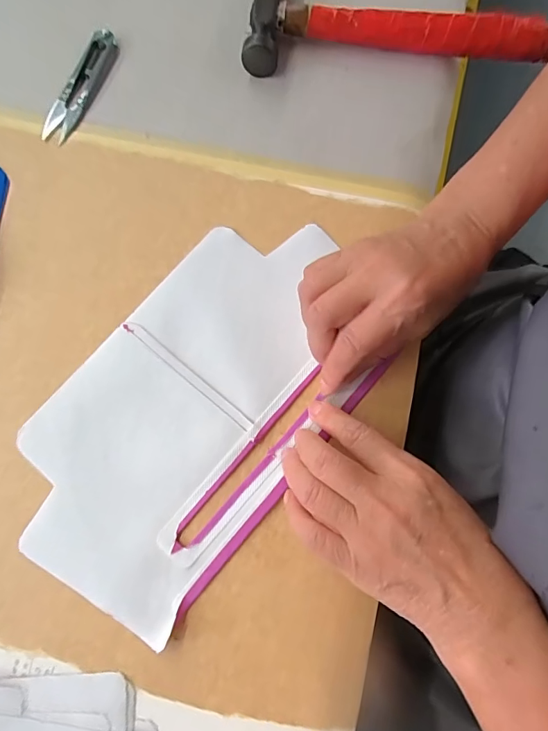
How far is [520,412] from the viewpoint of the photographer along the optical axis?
0.223 metres

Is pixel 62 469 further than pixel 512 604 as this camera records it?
Yes

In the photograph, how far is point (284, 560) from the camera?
28.2 centimetres

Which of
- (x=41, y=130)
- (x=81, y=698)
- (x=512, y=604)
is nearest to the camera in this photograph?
(x=512, y=604)

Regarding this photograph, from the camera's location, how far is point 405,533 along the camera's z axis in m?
0.224

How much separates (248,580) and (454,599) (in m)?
0.126

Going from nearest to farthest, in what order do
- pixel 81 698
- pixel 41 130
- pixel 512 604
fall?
pixel 512 604 → pixel 81 698 → pixel 41 130

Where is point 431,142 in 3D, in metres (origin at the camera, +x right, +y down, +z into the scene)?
(0.125, -0.178, 0.344)

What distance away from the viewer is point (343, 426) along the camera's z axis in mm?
266

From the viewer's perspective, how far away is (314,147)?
0.357 meters

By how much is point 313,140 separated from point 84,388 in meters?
0.265

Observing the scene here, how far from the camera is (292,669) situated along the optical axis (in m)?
0.271

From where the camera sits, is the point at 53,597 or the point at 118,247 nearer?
the point at 53,597

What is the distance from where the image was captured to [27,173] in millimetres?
337

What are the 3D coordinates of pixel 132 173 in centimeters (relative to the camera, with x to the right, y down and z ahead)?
(-11.0, -14.8, 33.4)

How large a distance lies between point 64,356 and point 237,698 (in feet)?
0.823

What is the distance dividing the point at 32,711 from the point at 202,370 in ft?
0.763

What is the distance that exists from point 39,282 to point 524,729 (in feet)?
1.260

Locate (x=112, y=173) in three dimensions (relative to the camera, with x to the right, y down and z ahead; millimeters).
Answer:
(-125, -148, 333)

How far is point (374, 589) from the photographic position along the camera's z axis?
0.771 feet

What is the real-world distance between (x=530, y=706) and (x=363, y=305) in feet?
0.701

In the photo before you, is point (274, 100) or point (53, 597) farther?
point (274, 100)

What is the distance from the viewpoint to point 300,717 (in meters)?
0.265
